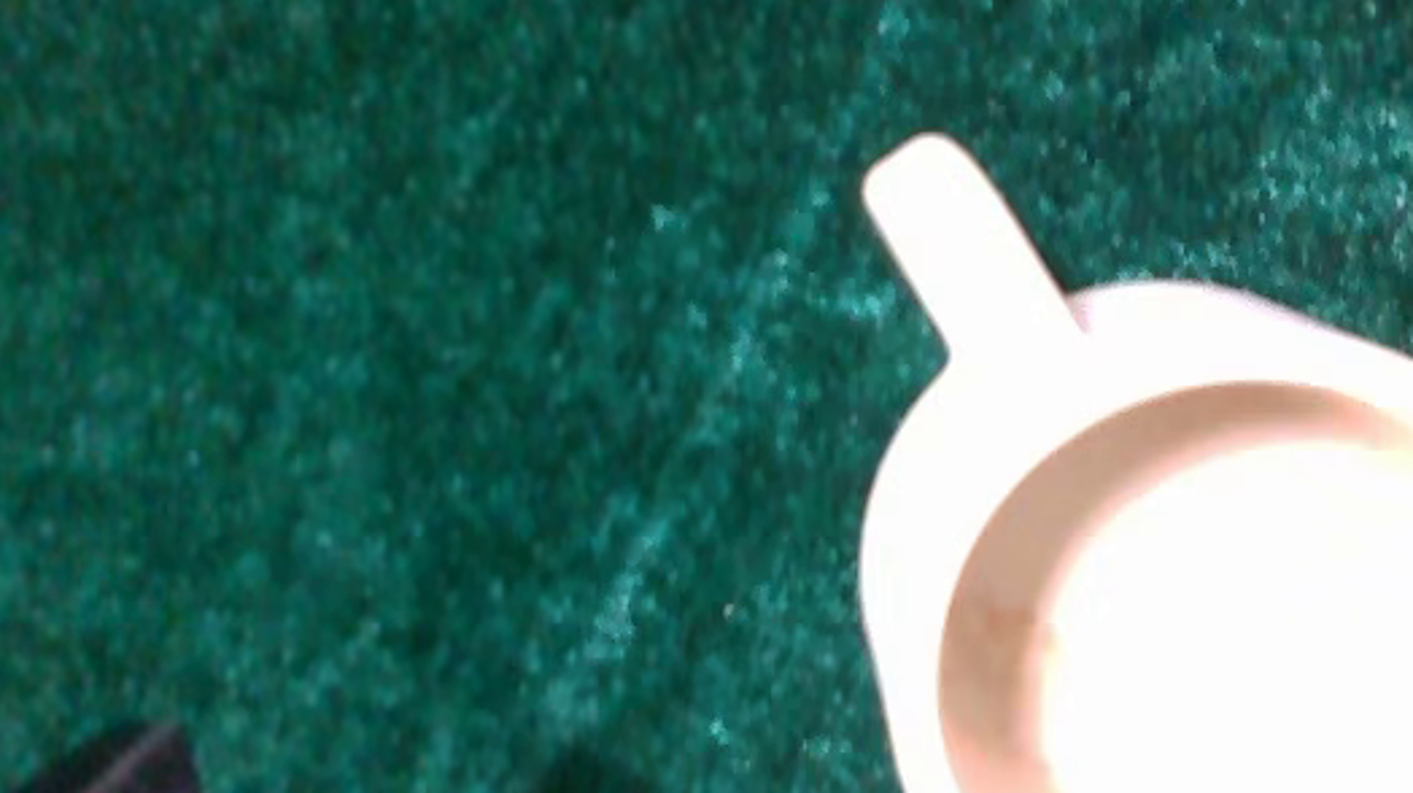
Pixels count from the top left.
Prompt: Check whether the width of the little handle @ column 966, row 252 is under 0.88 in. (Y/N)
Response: Y

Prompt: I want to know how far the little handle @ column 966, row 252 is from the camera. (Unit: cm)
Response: I'd say 13.0 cm.

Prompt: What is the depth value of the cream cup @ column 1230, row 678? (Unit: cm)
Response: That's 15.9 cm.

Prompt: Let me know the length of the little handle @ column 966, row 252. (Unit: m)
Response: My estimate is 0.020 m.

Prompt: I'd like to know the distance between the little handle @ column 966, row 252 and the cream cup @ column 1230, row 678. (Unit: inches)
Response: 2.2 in or so.

